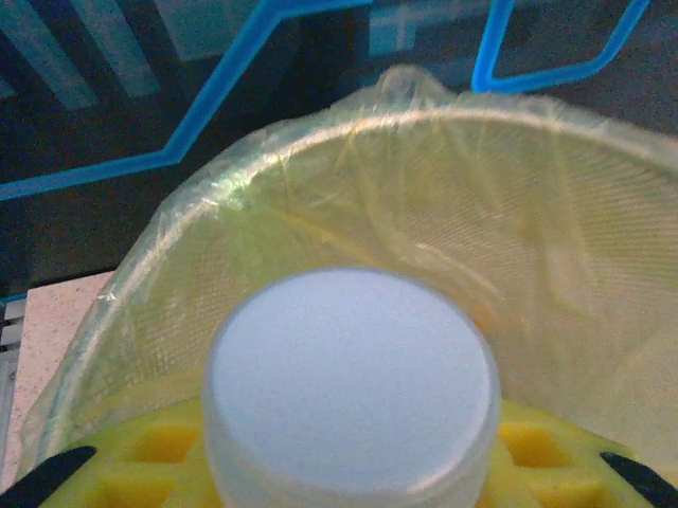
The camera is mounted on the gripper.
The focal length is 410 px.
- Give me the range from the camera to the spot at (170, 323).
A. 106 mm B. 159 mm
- B.
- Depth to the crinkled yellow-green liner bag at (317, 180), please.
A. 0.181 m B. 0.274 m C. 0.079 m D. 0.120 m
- A.
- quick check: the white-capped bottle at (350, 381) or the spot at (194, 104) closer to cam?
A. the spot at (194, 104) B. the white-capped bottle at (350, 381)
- B.
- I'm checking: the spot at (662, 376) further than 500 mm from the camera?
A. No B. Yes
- A.
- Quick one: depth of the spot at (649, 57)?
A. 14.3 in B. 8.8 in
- A.
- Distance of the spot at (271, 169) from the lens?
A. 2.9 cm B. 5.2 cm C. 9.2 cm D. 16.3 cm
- D.
